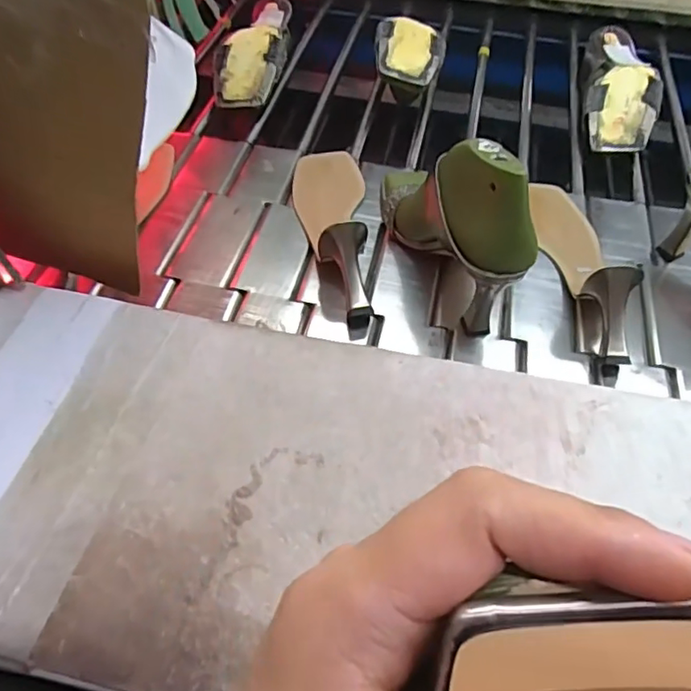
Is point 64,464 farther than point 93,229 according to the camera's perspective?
No

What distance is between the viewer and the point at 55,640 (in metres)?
0.31

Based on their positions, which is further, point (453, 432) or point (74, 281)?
point (74, 281)

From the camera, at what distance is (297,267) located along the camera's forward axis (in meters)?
0.56

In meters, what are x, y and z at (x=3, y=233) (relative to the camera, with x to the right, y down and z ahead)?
(-0.272, -0.089, 0.458)

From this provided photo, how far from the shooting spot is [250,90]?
0.69m

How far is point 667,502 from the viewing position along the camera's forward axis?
1.214 ft

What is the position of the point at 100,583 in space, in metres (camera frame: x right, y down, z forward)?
(-0.140, 0.136, 0.329)

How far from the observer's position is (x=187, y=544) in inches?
13.58

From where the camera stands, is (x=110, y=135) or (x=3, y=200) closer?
(x=110, y=135)

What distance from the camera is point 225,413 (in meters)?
0.40

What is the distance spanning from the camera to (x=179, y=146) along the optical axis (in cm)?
66.4

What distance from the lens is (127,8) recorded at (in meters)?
0.34

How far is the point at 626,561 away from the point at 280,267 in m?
0.48

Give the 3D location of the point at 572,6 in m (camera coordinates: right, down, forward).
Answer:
(0.345, -0.516, 0.876)

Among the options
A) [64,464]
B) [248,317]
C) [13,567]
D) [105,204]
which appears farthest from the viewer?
[248,317]

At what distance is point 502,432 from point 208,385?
208 millimetres

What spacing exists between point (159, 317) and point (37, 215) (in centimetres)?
12.1

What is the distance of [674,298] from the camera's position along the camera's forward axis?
1.944 feet

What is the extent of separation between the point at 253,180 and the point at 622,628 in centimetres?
59.0

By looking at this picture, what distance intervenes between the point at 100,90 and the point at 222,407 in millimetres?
220

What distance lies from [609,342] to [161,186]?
47.0 cm

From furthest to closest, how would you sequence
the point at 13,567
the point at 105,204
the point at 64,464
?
the point at 105,204 → the point at 64,464 → the point at 13,567
